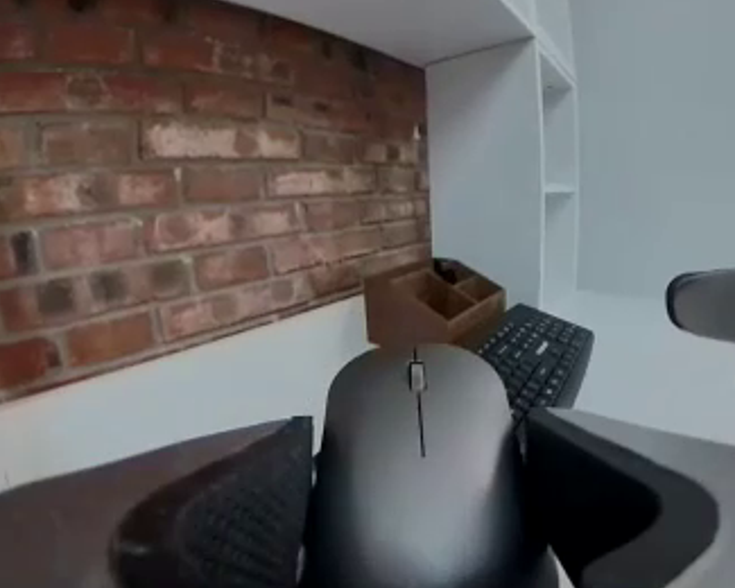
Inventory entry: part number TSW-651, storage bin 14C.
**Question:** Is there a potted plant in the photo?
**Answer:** No

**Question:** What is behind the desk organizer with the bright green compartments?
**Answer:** The organizer is brown, not green; a brick wall is behind it

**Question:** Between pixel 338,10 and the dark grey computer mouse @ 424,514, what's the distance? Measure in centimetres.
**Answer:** Around 52.1 cm.

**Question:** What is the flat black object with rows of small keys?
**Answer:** A computer keyboard

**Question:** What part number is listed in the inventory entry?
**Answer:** The part number listed is TSW-651.

